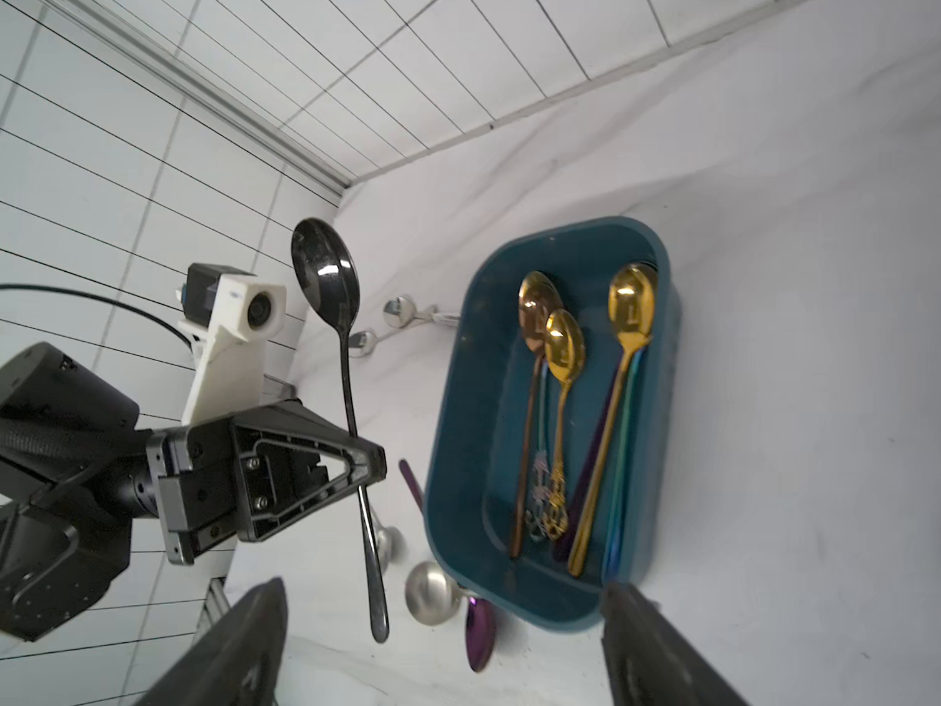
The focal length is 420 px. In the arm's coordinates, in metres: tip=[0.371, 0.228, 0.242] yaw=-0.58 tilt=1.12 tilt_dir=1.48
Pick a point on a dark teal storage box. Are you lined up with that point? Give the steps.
Dark teal storage box: at (580, 253)
Where the gripper would land if lowered vertically: (715, 599)
Gap right in the picture ≈ -0.024 m
Gap up in the picture ≈ 0.217 m
Picture right, in the arm's axes = (cos(yaw), sin(yaw)) = (cos(-0.58), sin(-0.58)) = (0.836, -0.548)
Picture up, in the arm's axes = (-sin(yaw), cos(yaw)) = (0.548, 0.836)
Move = gap right * picture right + gap up * picture up = -0.024 * (0.836, -0.548) + 0.217 * (0.548, 0.836) = (0.099, 0.195) m
Goal = tip + move = (0.371, 0.228) + (0.099, 0.195) = (0.470, 0.423) m
Distance to move = sqrt(0.099^2 + 0.195^2) = 0.219 m
Lined up (within 0.02 m)? 0.219 >= 0.02, so no
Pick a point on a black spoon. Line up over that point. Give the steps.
Black spoon: at (327, 275)
Where the gripper would land if lowered vertically: (715, 599)
Gap right in the picture ≈ -0.084 m
Gap up in the picture ≈ 0.133 m
Picture right, in the arm's axes = (cos(yaw), sin(yaw)) = (cos(-0.58), sin(-0.58)) = (0.836, -0.548)
Picture up, in the arm's axes = (-sin(yaw), cos(yaw)) = (0.548, 0.836)
Move = gap right * picture right + gap up * picture up = -0.084 * (0.836, -0.548) + 0.133 * (0.548, 0.836) = (0.003, 0.157) m
Goal = tip + move = (0.371, 0.228) + (0.003, 0.157) = (0.374, 0.385) m
Distance to move = sqrt(0.003^2 + 0.157^2) = 0.157 m
Lined up before moving (within 0.02 m)? 0.157 >= 0.02, so no
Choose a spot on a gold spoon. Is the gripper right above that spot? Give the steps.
Gold spoon: at (564, 337)
Where the gripper would land if lowered vertically: (715, 599)
Gap right in the picture ≈ -0.053 m
Gap up in the picture ≈ 0.167 m
Picture right, in the arm's axes = (cos(yaw), sin(yaw)) = (cos(-0.58), sin(-0.58)) = (0.836, -0.548)
Picture up, in the arm's axes = (-sin(yaw), cos(yaw)) = (0.548, 0.836)
Move = gap right * picture right + gap up * picture up = -0.053 * (0.836, -0.548) + 0.167 * (0.548, 0.836) = (0.047, 0.169) m
Goal = tip + move = (0.371, 0.228) + (0.047, 0.169) = (0.418, 0.397) m
Distance to move = sqrt(0.047^2 + 0.169^2) = 0.175 m
Lined up (within 0.02 m)? 0.175 >= 0.02, so no
